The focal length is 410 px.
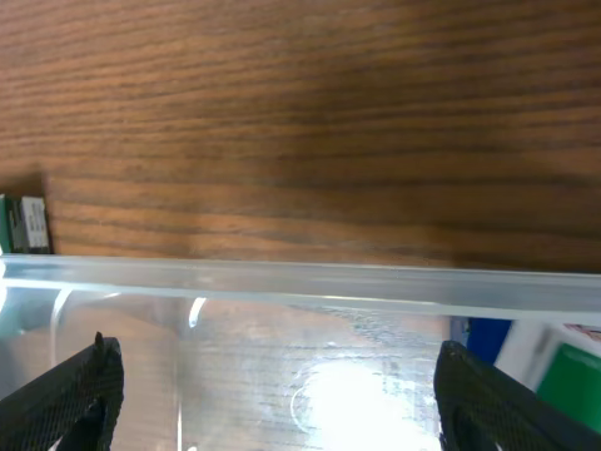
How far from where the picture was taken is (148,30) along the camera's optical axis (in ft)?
0.597

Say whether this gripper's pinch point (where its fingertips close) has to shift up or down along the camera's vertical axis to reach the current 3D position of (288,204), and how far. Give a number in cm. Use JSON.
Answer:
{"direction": "up", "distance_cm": 4.3}

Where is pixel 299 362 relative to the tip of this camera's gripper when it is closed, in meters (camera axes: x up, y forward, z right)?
(-0.021, 0.071, 0.005)

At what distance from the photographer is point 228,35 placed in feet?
0.567

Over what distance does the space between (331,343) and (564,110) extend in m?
0.118

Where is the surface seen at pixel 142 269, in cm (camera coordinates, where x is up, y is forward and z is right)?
(-2.1, 18.3, -7.3)

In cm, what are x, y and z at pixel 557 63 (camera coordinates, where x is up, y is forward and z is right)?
(5.6, 14.3, 8.8)

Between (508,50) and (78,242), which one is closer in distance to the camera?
(508,50)

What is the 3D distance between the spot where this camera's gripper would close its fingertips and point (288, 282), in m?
0.073

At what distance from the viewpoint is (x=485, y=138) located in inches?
5.86

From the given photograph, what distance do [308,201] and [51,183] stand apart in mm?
132

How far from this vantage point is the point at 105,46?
18.8 centimetres

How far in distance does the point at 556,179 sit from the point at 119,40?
7.56 inches

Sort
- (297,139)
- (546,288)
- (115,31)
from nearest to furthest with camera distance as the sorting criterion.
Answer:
(546,288) < (297,139) < (115,31)

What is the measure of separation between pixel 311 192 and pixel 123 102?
0.100 m

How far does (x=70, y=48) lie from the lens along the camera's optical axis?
0.631 feet

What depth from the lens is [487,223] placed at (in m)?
0.149

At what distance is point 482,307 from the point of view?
14.8 cm

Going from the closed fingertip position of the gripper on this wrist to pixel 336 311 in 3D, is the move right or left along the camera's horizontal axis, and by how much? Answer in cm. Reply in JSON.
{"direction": "right", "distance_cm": 1.9}

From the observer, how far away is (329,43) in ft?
0.531

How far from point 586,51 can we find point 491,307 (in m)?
0.092

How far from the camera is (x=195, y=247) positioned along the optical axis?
177 mm

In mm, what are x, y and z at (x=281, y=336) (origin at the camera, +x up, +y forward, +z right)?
(-46, 167, -8)

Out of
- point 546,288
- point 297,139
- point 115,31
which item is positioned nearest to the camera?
point 546,288

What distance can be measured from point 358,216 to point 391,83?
5.2 cm

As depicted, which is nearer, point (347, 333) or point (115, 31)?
point (347, 333)

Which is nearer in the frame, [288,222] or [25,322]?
[288,222]
